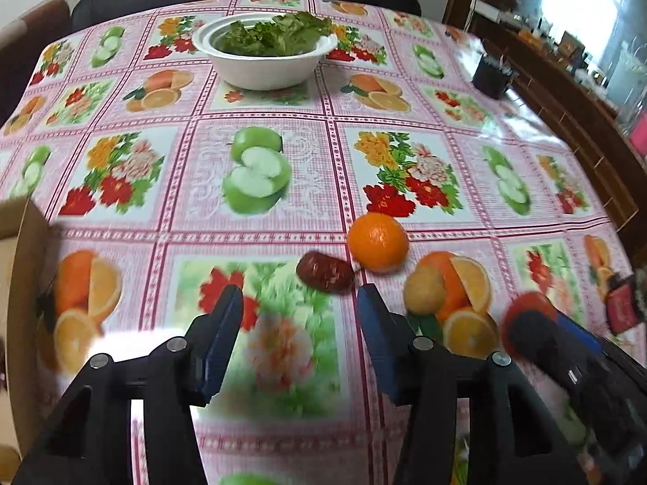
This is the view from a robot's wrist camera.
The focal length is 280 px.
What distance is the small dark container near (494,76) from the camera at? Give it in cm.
roughly 30.4 cm
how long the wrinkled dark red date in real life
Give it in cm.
roughly 3.2 cm
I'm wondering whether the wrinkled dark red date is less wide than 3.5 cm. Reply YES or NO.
YES
